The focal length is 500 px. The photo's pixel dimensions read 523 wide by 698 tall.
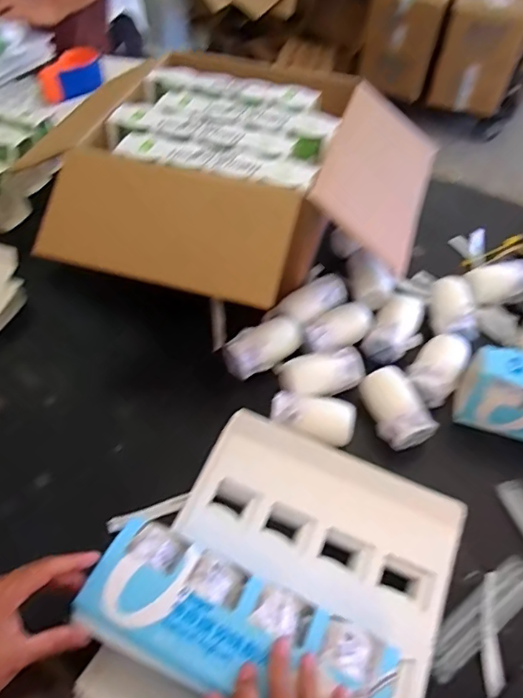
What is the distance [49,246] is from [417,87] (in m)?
2.154

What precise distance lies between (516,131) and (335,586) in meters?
2.378

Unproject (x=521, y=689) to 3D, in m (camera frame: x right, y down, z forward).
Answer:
(0.245, 0.321, 0.472)

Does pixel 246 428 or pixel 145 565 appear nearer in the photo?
pixel 145 565

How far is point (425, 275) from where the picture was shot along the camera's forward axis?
0.783 m

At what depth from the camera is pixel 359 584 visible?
50.9 centimetres

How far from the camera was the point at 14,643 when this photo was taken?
1.261ft

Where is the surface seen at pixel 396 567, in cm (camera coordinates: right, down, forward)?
(13.8, 22.4, 51.2)

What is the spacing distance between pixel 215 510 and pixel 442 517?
0.801 feet

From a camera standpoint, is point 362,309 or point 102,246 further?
point 362,309

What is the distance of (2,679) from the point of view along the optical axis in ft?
1.239

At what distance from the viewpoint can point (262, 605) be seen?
1.449 feet

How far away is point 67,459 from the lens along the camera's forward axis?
604 mm

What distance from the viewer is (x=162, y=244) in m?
0.605

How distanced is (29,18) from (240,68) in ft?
2.142

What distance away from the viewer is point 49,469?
23.44 inches

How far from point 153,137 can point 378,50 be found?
191.9 cm

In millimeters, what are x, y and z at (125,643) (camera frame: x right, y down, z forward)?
(-114, 246, 417)

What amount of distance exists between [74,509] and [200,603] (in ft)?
0.684

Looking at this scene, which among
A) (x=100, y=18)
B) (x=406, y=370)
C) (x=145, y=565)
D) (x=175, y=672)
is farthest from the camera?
(x=100, y=18)

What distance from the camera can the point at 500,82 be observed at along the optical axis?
2083 mm

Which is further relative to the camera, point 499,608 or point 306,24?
point 306,24

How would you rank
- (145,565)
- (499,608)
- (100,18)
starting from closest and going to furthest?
(145,565)
(499,608)
(100,18)
